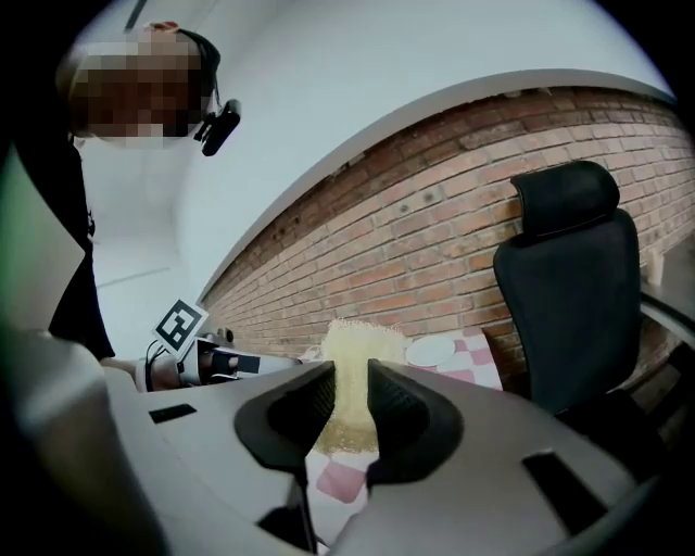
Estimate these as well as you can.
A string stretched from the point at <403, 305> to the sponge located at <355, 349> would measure 20 inches.
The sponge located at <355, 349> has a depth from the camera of 5 inches.
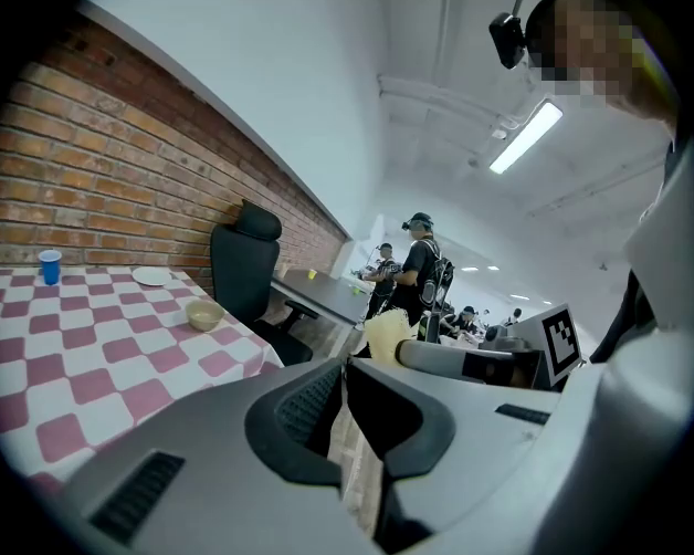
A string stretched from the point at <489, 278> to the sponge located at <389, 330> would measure 178 inches.
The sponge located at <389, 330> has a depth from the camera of 6 inches.
